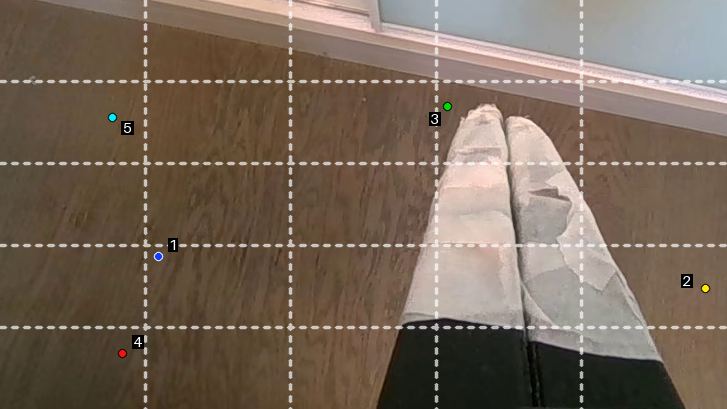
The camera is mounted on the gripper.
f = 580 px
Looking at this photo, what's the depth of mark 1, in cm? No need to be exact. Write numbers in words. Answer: seventy-one centimetres
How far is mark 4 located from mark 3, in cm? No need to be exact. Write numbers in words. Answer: forty-seven centimetres
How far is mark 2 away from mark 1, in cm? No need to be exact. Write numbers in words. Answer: sixty-six centimetres
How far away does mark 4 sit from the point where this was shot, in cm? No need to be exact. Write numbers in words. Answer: sixty-nine centimetres
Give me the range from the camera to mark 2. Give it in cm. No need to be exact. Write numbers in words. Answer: sixty-seven centimetres
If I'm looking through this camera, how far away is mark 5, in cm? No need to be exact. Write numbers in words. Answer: seventy-five centimetres
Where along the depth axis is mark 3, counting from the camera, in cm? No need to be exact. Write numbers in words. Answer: seventy-three centimetres
